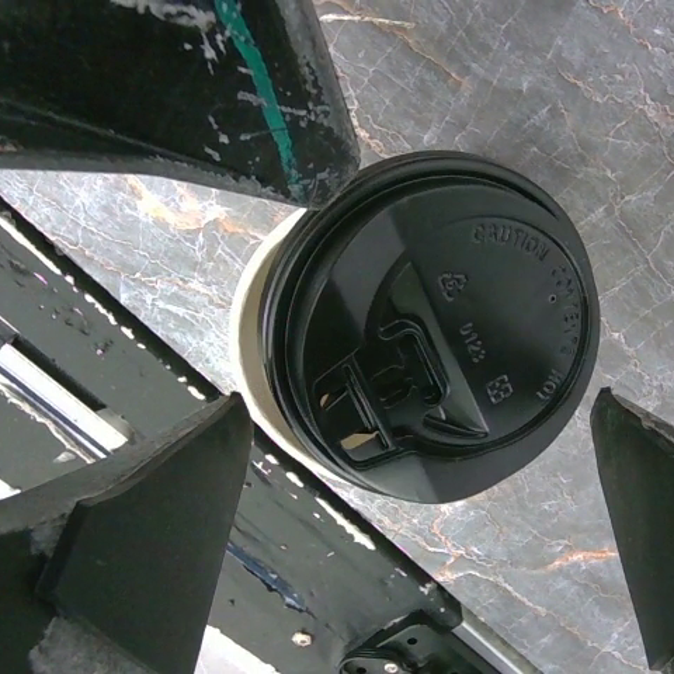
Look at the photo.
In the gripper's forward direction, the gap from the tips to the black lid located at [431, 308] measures 13 mm.
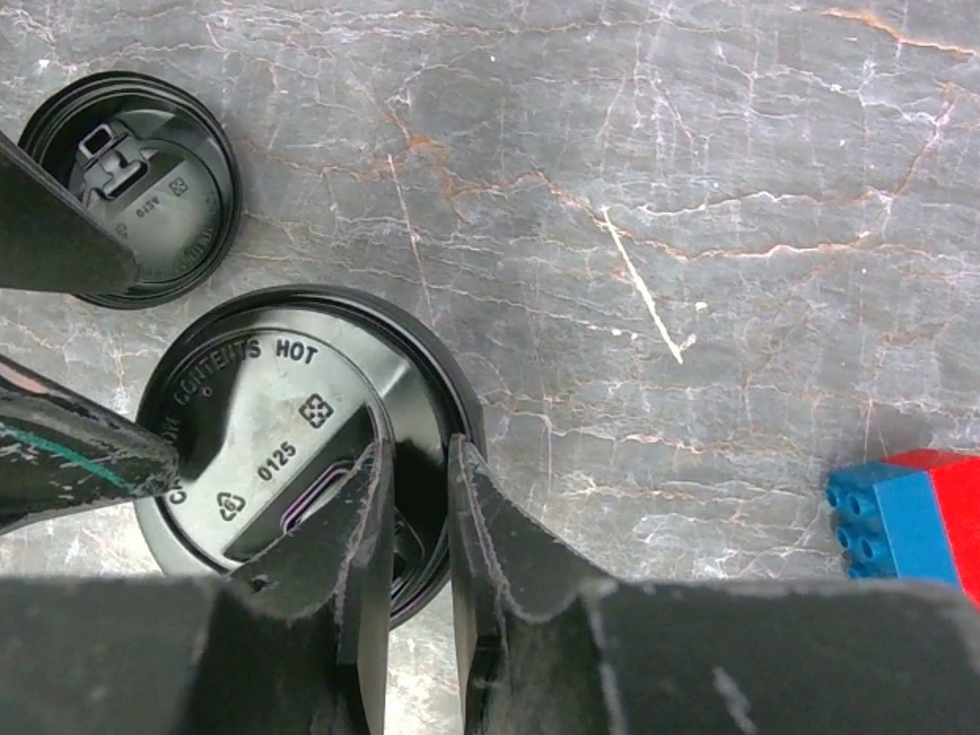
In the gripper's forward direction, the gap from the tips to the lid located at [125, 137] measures 175 mm.
